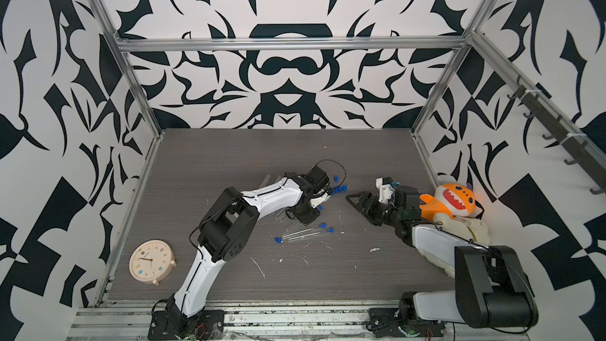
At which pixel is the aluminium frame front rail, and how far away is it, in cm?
(89, 324), 76.3 cm
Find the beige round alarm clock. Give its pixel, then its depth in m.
(152, 261), 0.838 m
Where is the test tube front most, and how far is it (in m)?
(331, 230), 0.930 m
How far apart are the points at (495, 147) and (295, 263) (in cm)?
71.7
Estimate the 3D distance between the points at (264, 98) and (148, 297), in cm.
82.5
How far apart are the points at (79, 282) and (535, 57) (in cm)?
138.8
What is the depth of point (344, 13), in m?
0.901
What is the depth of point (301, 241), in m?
0.910
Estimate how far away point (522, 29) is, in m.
0.759
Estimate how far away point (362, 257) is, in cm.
87.5
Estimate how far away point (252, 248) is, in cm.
89.6
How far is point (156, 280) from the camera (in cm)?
80.5
